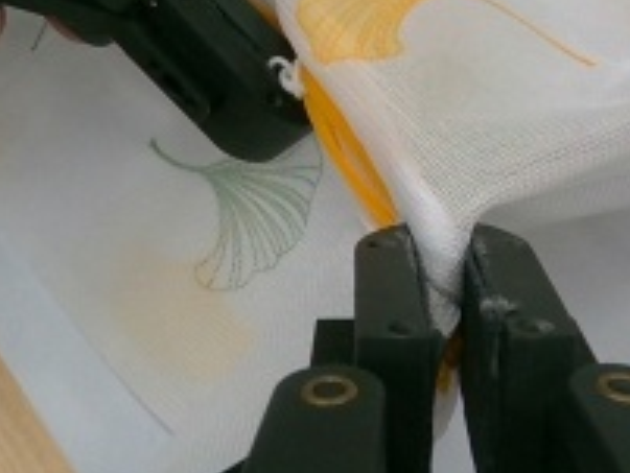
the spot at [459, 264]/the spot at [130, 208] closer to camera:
The spot at [459, 264]
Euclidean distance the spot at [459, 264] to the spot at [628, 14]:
11.1 cm
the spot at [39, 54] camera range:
25.1 cm
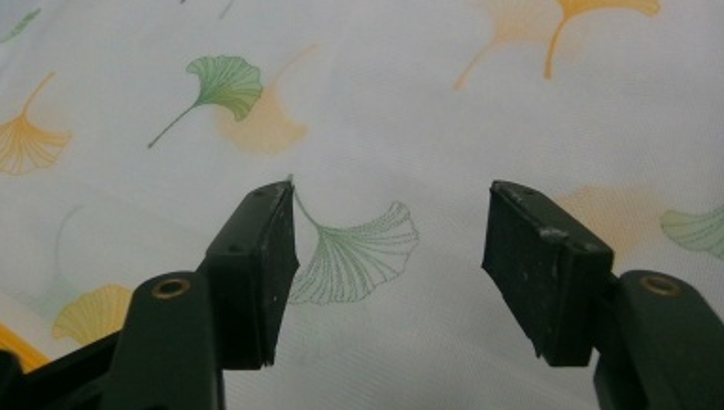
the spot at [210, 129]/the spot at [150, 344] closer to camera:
The spot at [150, 344]
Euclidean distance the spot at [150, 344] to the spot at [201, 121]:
15.2 cm
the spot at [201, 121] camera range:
19.2 cm
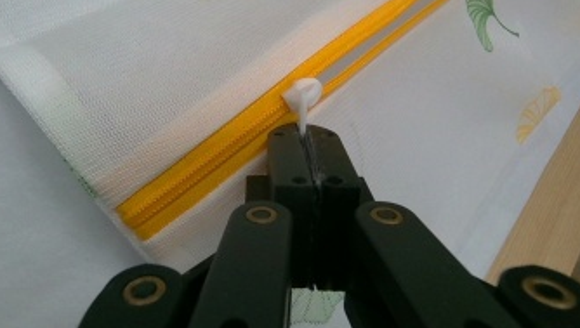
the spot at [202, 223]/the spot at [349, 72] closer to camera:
The spot at [202, 223]
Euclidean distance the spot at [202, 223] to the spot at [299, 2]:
10.0 cm
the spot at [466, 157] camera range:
19.0 cm
